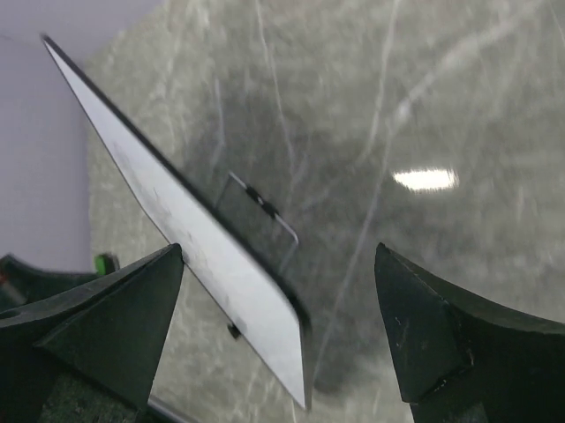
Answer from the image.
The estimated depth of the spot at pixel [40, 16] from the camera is 64.3 cm.
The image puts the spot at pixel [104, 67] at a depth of 72.6 cm.
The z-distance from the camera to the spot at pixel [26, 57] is 73.6 cm.
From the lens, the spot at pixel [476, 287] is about 29.9 cm away.
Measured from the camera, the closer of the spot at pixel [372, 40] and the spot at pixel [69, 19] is the spot at pixel [372, 40].
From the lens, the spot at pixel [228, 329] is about 45.7 cm away.
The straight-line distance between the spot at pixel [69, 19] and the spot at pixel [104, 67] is 10.0 cm.
